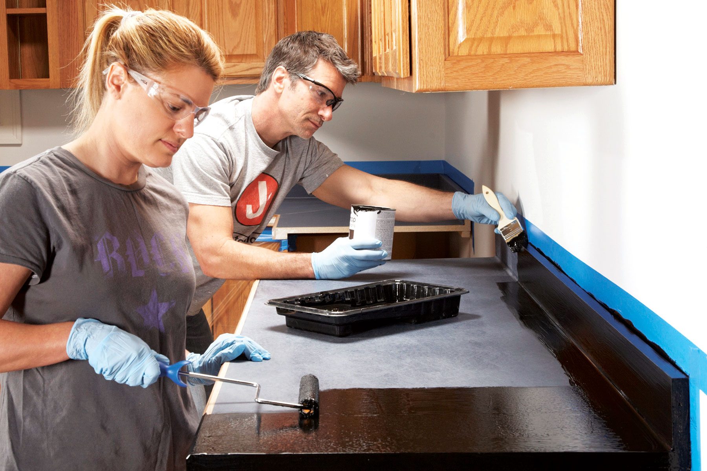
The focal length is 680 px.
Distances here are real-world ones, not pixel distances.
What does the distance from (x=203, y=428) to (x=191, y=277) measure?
457 millimetres

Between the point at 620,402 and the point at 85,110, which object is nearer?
the point at 620,402

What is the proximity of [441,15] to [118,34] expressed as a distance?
55cm

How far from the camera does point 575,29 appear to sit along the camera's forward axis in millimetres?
1157

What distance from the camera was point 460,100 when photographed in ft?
10.0

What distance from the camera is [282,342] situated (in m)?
1.30

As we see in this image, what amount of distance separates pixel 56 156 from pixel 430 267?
111cm

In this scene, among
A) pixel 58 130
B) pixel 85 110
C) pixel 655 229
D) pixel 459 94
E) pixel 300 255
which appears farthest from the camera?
pixel 58 130

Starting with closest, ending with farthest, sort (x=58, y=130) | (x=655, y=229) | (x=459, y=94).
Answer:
(x=655, y=229) → (x=459, y=94) → (x=58, y=130)

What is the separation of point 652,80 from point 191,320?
4.99ft

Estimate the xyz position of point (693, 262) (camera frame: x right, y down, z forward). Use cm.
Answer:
(45, 4, 88)

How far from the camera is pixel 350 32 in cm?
307

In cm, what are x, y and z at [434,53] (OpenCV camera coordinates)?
(14, -32, 118)

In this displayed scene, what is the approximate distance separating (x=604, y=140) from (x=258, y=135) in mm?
1115

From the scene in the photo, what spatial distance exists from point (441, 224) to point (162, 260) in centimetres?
156

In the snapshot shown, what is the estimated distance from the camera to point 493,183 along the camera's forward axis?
7.45ft

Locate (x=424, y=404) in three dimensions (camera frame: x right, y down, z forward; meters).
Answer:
(0.11, 0.25, 1.00)

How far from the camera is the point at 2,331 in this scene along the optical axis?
1.04 m

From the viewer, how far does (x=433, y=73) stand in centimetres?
118

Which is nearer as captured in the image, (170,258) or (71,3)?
(170,258)

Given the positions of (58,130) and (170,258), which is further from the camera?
(58,130)

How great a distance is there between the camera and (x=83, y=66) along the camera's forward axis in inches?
50.0

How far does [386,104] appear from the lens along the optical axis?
3672 millimetres
